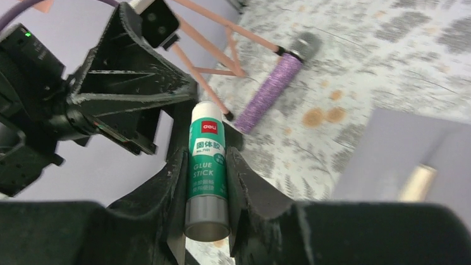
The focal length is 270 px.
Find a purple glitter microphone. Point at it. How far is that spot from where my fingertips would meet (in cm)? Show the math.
Where the fingertips would meet: at (207, 153), depth ≈ 14.9 cm
Purple glitter microphone: at (308, 43), depth ≈ 52.2 cm
Forward = object depth - fingertip depth = 52.2 - 14.9 = 37.3 cm
Right of the fingertips ≈ 19.0 cm
Down from the fingertips ≈ -16.4 cm
Total distance = √(forward² + right² + down²) = √(37.3² + 19.0² + (-16.4)²) = 45.0 cm
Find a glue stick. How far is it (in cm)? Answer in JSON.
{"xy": [207, 229], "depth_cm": 11.0}
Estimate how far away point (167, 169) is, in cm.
10.9
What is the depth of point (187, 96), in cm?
16.6
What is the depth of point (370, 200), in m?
0.360
